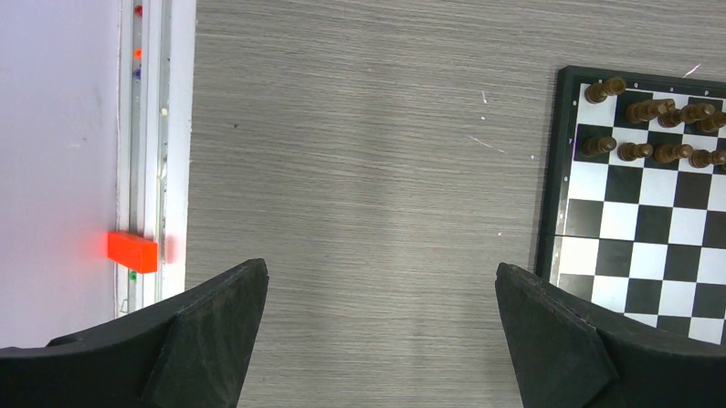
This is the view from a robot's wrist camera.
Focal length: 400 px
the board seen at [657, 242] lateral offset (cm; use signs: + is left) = -24.0
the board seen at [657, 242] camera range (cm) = 34.2
